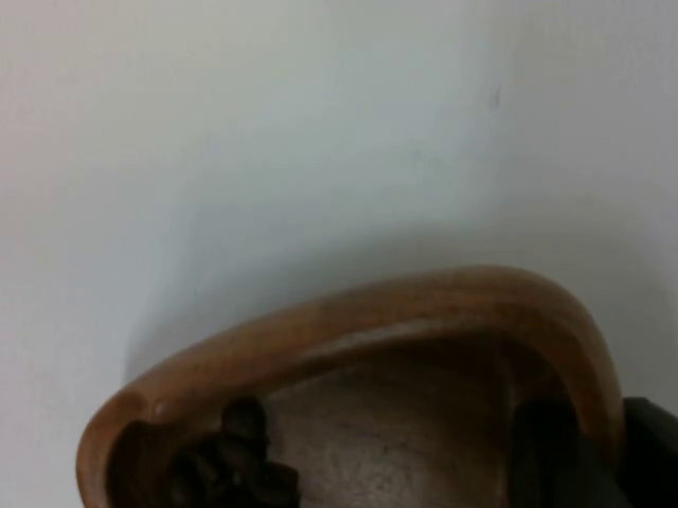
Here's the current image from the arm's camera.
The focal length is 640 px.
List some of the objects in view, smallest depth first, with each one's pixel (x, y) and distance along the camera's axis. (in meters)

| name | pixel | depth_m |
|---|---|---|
| dark brown coffee bean | [234, 454] | 0.126 |
| dark brown coffee bean | [245, 418] | 0.126 |
| dark brown coffee bean | [274, 485] | 0.127 |

